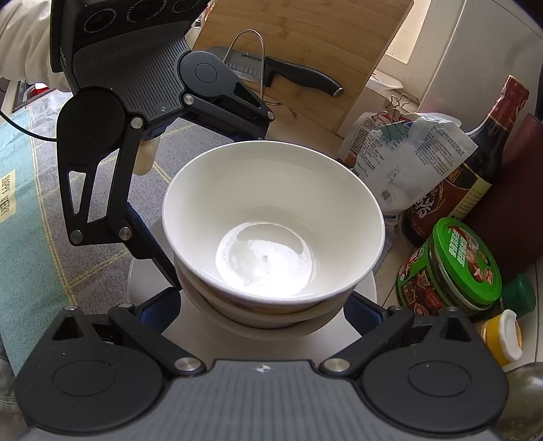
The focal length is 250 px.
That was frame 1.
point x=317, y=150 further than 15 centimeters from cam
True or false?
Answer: True.
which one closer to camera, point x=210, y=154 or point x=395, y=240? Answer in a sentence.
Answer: The closer one is point x=210, y=154.
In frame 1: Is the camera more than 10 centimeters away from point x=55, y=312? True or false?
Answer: True.
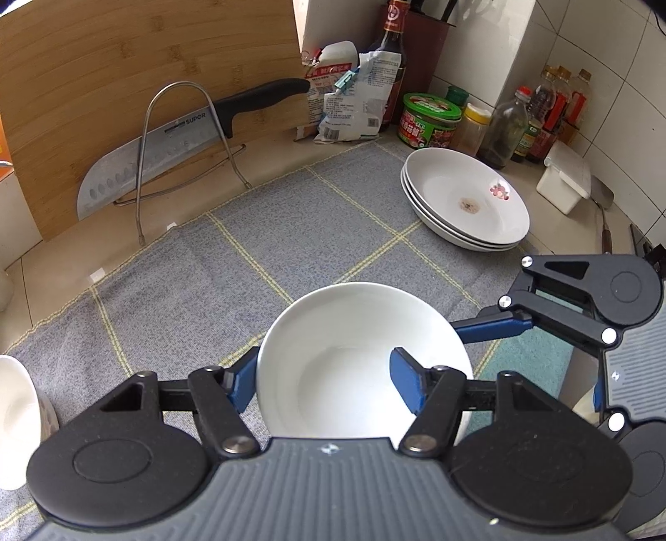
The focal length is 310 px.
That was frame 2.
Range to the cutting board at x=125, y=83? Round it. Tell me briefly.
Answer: Roughly 20 centimeters.
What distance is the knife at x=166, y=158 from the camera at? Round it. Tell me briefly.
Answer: Close to 26 centimeters.
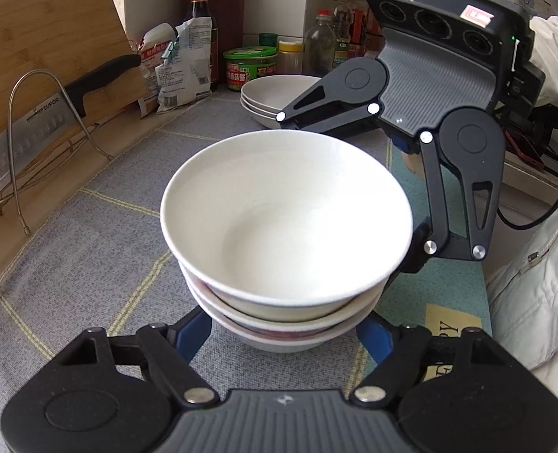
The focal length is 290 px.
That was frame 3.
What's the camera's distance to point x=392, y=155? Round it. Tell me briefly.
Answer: 35 centimeters.
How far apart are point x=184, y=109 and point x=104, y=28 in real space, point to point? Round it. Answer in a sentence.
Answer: That's roughly 20 centimeters.
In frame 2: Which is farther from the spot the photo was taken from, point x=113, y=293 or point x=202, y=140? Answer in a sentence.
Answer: Point x=202, y=140, it's more distant.
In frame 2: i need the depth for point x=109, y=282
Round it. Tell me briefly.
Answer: Depth: 24 centimeters.
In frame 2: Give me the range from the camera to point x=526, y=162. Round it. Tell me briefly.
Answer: Looks like 57 centimeters.
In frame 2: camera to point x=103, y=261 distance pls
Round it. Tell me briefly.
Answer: About 26 centimeters from the camera.
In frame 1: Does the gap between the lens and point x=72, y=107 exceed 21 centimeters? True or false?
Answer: False.
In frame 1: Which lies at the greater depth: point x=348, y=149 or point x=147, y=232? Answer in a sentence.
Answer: Point x=348, y=149 is the farther one.
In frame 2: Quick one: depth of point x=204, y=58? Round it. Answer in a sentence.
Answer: The camera is 24 centimeters from point x=204, y=58.
